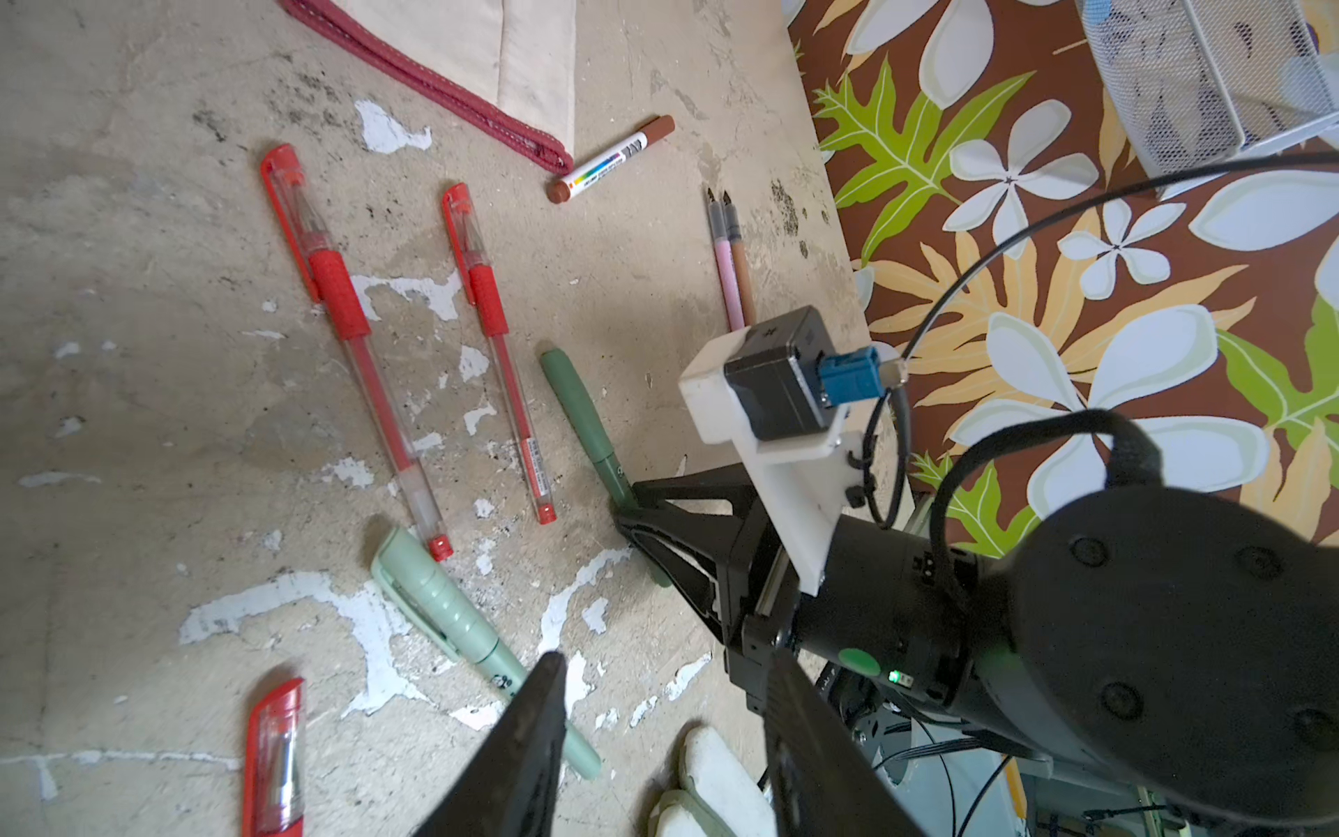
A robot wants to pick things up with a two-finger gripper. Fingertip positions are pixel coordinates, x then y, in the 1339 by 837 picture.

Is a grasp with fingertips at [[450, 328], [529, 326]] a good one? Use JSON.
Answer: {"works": true}

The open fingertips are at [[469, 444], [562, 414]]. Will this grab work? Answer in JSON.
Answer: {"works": false, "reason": "blocked"}

